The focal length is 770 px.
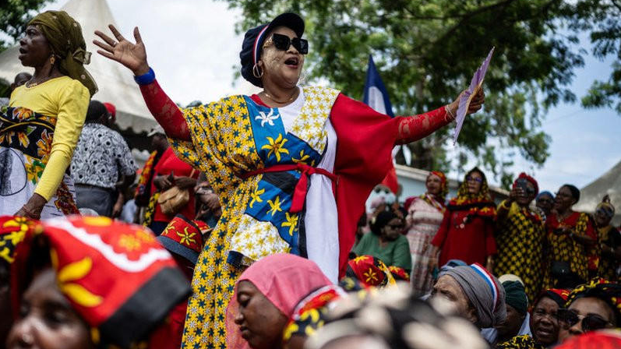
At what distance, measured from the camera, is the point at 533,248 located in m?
9.55

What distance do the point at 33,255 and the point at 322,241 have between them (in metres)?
2.42

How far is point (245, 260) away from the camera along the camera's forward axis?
13.6 feet

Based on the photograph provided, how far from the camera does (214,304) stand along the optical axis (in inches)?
171

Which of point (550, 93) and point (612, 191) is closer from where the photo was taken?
point (550, 93)

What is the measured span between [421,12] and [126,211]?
23.3 ft

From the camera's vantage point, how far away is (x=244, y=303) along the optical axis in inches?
130

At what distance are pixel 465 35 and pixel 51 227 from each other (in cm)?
1072

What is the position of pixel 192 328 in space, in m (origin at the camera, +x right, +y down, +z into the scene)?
(-0.67, 0.88, 4.36)

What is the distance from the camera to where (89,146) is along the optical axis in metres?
6.52

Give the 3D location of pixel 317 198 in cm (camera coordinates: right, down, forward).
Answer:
(4, 13, 431)

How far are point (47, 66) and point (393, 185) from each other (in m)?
8.43

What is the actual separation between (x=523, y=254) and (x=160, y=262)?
8209 mm

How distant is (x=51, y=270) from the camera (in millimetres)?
1859

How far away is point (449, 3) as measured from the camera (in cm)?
1258

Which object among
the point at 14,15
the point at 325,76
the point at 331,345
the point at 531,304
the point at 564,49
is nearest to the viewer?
the point at 331,345

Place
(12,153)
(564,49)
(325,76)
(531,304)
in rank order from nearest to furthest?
(12,153) < (531,304) < (564,49) < (325,76)

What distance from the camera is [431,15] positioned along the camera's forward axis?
13198 mm

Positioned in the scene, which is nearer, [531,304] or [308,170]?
[308,170]

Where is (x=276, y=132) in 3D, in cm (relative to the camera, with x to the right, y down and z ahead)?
(-19, -24, 433)

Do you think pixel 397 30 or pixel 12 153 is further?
pixel 397 30

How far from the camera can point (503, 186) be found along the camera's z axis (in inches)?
1155

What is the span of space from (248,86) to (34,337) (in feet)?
35.8
